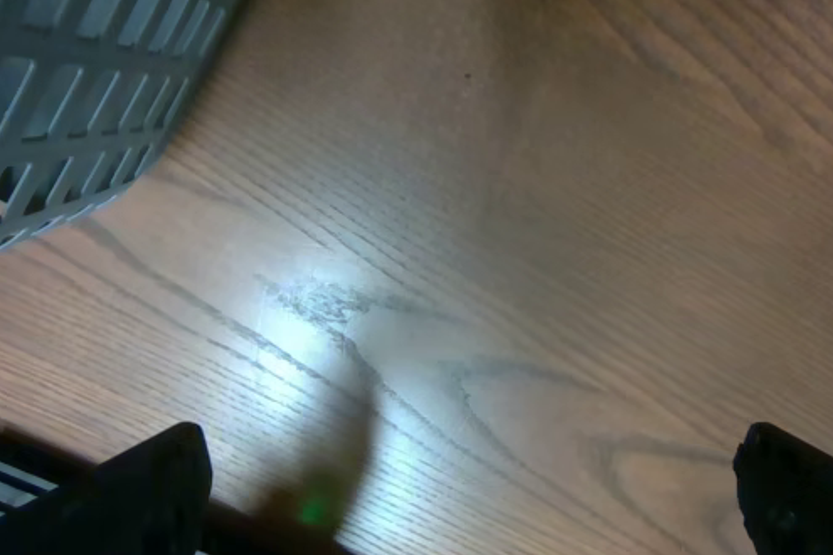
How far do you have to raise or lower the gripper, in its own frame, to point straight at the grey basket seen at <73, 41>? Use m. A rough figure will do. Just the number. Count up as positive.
0.06
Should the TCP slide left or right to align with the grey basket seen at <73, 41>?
left
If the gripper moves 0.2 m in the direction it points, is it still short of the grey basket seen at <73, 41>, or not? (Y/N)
N
